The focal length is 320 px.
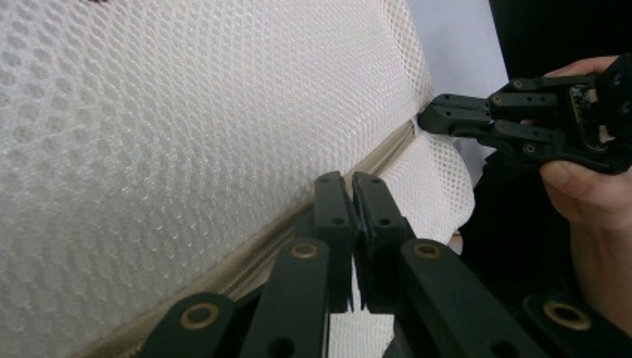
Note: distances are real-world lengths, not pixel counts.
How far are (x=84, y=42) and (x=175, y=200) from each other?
0.051 m

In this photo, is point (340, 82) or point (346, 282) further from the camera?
point (340, 82)

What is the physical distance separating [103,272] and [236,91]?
74 mm

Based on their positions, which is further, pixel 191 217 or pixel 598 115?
pixel 598 115

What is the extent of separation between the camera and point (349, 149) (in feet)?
0.514

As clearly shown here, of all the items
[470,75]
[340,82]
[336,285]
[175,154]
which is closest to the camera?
[336,285]

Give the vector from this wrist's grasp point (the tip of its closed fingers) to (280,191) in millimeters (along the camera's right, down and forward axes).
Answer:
(-22, -3, 1)

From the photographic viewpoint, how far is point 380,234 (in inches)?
2.95

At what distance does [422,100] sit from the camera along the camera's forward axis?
21.5 cm

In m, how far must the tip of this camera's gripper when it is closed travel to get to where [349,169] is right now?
0.043

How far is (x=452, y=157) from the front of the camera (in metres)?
0.219

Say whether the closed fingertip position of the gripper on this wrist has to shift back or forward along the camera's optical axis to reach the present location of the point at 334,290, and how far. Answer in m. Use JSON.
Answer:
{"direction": "back", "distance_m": 0.037}

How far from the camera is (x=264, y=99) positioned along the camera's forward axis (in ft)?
0.432

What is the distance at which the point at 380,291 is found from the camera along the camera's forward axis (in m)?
0.076

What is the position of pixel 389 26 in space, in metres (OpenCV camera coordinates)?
(0.047, -0.097, 0.205)

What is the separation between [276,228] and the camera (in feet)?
0.344

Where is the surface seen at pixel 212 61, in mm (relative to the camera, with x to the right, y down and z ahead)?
(-38, -43, 118)

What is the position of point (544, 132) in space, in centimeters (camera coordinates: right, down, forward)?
(14.0, -2.9, 19.7)

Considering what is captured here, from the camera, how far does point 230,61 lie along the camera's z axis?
0.123m

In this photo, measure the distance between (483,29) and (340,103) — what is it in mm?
277

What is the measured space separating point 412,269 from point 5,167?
9.7cm

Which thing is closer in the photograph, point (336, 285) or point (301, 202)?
point (336, 285)

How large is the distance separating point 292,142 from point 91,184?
6.9 centimetres

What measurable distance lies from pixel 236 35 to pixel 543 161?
0.192 meters

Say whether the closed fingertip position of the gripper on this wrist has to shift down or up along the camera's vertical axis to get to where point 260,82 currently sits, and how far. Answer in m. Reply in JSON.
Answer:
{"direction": "up", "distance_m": 0.047}

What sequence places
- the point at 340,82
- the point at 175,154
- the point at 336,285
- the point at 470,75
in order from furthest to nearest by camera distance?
the point at 470,75 > the point at 340,82 > the point at 175,154 > the point at 336,285

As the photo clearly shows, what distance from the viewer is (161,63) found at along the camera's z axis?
10.5 cm
